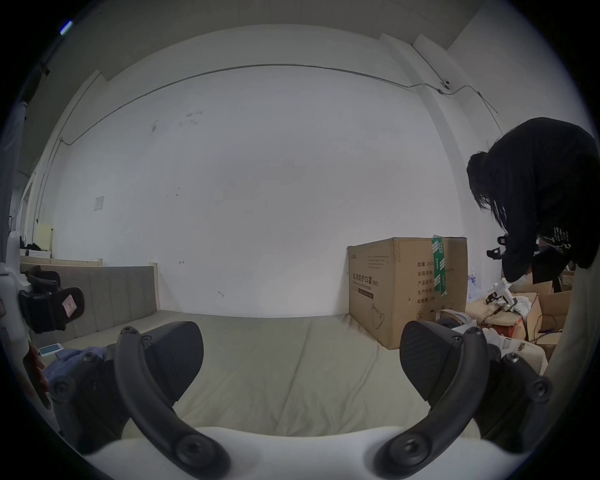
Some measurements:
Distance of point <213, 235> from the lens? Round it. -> Roughly 121 centimeters.
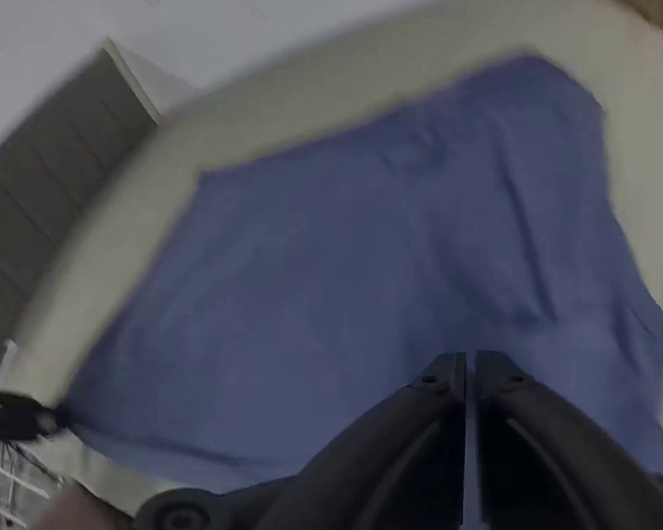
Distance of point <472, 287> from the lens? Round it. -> Roughly 31 centimeters.
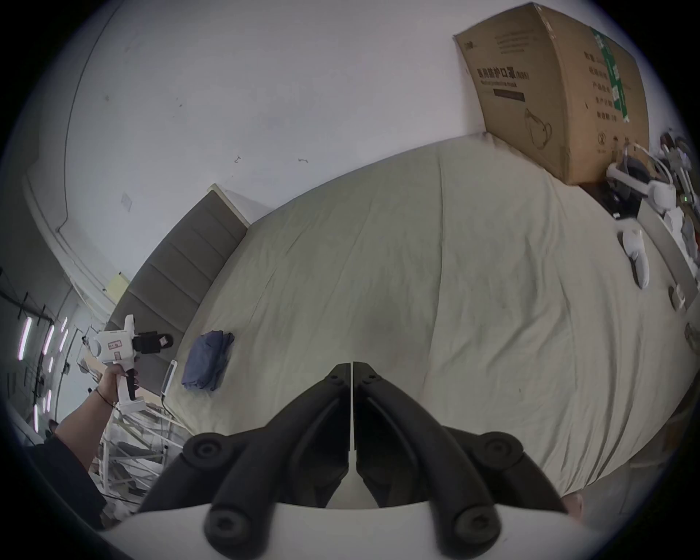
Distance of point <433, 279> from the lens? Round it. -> Roughly 35 centimeters.
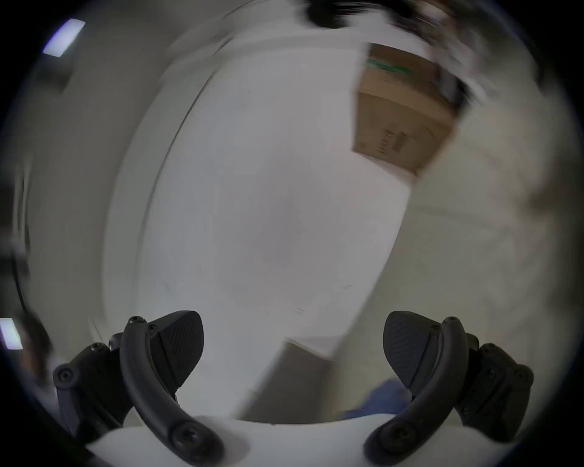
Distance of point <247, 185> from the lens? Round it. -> Roughly 135 centimeters.
